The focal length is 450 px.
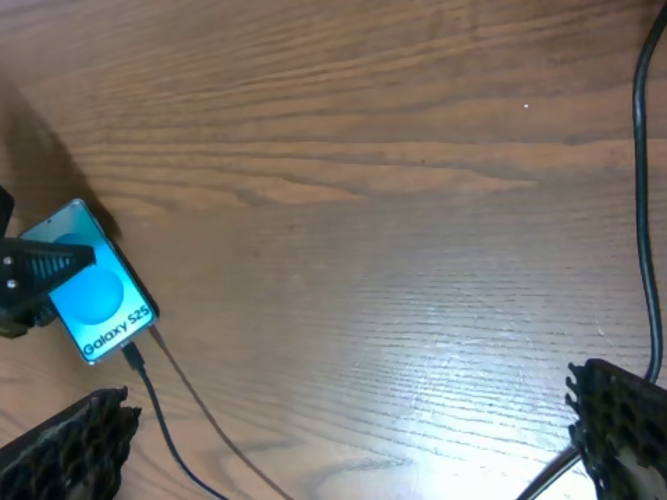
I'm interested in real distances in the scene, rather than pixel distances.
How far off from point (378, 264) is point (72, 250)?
25.8 cm

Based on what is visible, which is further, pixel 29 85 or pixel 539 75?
pixel 29 85

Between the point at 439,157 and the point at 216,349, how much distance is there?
235mm

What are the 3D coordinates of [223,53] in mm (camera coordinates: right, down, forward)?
(-82, -147, 335)

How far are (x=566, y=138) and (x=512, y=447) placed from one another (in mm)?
180

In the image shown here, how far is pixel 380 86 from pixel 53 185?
14.19 inches

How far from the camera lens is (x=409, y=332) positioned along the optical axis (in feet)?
0.95

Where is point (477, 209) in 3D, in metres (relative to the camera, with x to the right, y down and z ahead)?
(0.083, -0.024, 0.261)

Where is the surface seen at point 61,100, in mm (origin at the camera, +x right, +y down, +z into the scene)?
(-264, -145, 434)

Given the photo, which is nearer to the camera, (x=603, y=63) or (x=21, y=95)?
(x=603, y=63)

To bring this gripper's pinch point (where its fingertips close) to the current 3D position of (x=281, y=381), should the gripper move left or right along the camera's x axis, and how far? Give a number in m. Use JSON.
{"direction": "left", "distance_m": 0.039}

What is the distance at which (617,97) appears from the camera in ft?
0.73

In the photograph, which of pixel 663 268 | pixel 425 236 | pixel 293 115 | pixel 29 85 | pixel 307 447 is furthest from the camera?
pixel 29 85

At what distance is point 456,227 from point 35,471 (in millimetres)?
236

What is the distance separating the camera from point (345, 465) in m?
0.33

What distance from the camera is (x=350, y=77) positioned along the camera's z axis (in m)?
0.29

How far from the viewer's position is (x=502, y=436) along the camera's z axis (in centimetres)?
26.9

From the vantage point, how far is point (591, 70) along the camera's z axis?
0.744 feet

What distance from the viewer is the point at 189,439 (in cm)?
40.2

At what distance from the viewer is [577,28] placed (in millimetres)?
228

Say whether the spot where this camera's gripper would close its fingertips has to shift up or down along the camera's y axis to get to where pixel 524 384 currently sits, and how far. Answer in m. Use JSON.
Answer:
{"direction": "down", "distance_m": 0.043}

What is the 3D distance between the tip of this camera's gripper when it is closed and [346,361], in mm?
224

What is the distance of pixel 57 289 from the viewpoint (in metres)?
0.39

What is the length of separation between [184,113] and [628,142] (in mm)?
305

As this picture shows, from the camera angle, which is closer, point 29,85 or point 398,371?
point 398,371

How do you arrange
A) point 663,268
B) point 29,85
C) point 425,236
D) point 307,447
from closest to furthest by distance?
1. point 663,268
2. point 425,236
3. point 307,447
4. point 29,85

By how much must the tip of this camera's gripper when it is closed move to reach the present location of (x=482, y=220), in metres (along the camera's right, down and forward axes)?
(0.087, -0.052, 0.166)
